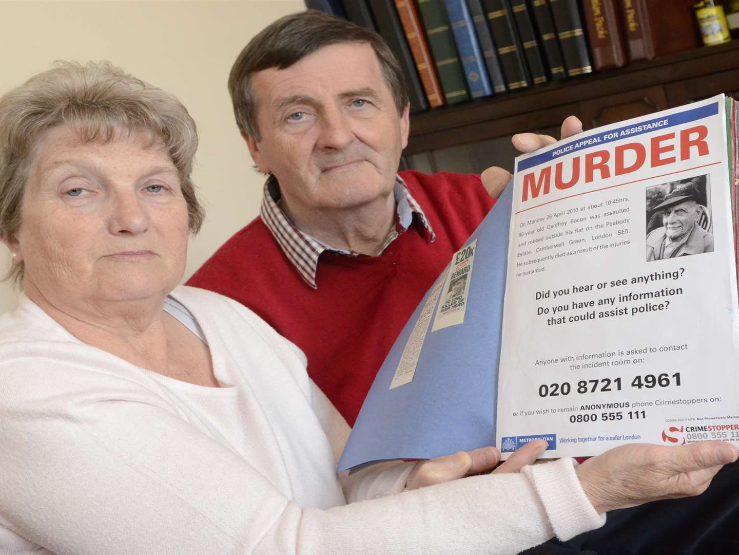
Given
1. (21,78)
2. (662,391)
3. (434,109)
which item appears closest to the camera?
(662,391)

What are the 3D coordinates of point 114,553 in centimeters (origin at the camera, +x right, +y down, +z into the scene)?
(-25, 27, 84)

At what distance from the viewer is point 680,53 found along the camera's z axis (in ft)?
5.71

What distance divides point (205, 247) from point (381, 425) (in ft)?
3.75

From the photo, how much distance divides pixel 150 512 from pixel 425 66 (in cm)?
138

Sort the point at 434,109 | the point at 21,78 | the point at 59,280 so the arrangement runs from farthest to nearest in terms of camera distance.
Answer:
1. the point at 434,109
2. the point at 21,78
3. the point at 59,280

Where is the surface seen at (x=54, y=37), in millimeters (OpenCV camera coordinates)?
(-657, -500, 1772)

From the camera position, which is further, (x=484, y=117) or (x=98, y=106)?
(x=484, y=117)

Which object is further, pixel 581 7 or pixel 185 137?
pixel 581 7

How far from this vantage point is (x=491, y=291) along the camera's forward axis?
0.97 m

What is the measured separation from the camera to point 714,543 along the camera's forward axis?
1037 mm

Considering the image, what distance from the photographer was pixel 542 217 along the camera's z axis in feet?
3.12

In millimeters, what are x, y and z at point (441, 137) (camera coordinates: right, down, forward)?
(175, -338, 2037)

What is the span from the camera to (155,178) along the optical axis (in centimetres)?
111

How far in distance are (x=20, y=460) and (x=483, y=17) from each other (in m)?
1.40

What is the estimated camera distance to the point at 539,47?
185 centimetres

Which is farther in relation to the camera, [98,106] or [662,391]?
[98,106]

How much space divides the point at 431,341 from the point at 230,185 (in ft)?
4.04

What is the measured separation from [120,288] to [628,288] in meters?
0.60

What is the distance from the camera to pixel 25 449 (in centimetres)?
84

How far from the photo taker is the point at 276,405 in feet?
3.96

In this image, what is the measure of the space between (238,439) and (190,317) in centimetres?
24

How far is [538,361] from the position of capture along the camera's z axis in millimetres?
892
